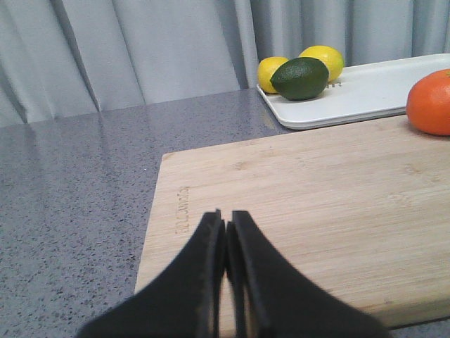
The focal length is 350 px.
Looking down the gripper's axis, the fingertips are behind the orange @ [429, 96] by 210 millimeters.
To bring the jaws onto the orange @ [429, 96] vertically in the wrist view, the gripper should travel 11 millimeters up.
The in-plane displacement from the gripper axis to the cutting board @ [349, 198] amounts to 90 millimeters right and 45 millimeters down.
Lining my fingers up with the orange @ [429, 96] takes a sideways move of 185 millimeters right.
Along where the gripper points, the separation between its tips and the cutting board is 123 millimeters.
